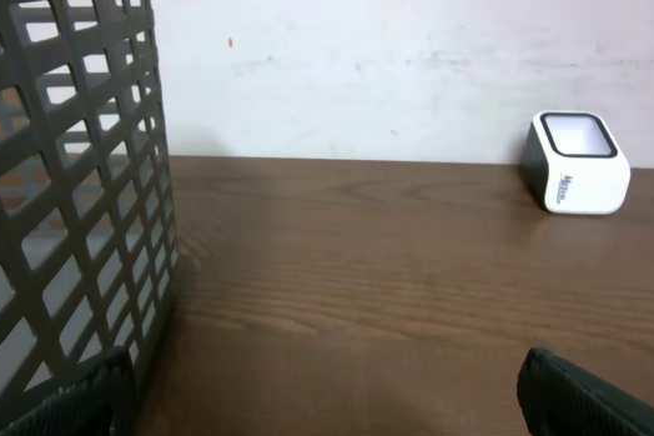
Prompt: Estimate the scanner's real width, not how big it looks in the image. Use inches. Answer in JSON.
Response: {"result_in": 5.1}

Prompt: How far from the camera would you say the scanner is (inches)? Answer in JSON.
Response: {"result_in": 17.5}

